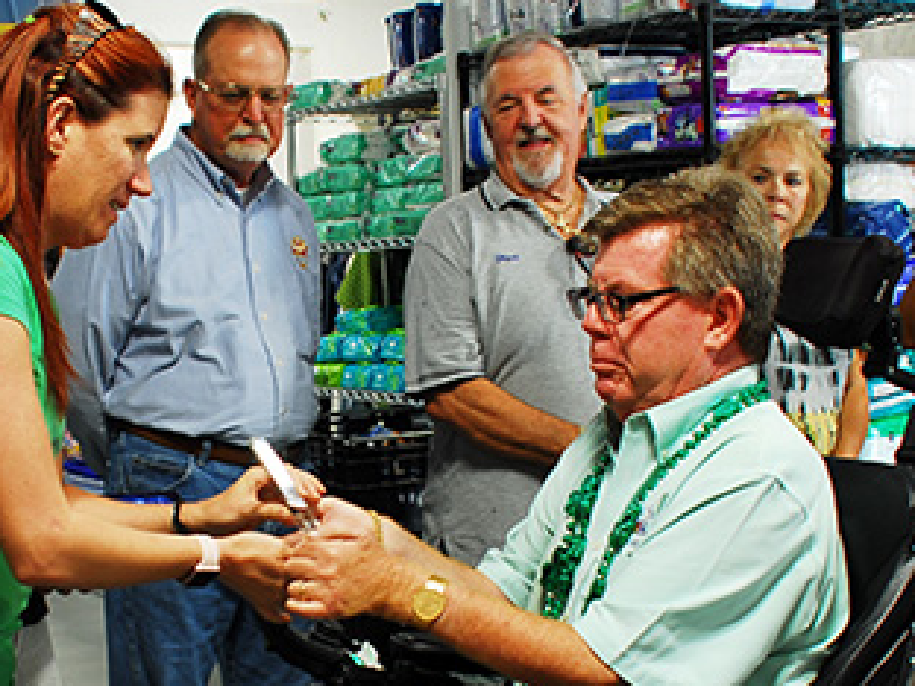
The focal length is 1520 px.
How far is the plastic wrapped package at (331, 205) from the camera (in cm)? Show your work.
Edges: (308, 206), (370, 199)
Physical size ≈ 22.7 cm
Apparent size = sqrt((370 - 308)^2 + (206 - 199)^2) = 62 px
Distance from the camera = focal length * physical size / apparent size = 1520 * 22.7 / 62 = 556.5 cm
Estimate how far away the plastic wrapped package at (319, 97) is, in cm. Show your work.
Edges: (289, 98), (350, 91)
Physical size ≈ 24.1 cm
Apparent size = sqrt((350 - 289)^2 + (98 - 91)^2) = 61 px
Distance from the camera = focal length * physical size / apparent size = 1520 * 24.1 / 61 = 600.5 cm
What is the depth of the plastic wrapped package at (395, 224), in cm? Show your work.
Edges: (366, 226), (425, 217)
Physical size ≈ 20.7 cm
Apparent size = sqrt((425 - 366)^2 + (226 - 217)^2) = 60 px
Distance from the camera = focal length * physical size / apparent size = 1520 * 20.7 / 60 = 524.4 cm
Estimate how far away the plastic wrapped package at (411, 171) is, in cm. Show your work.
Edges: (374, 173), (440, 166)
Physical size ≈ 22.7 cm
Apparent size = sqrt((440 - 374)^2 + (173 - 166)^2) = 66 px
Distance from the camera = focal length * physical size / apparent size = 1520 * 22.7 / 66 = 522.8 cm
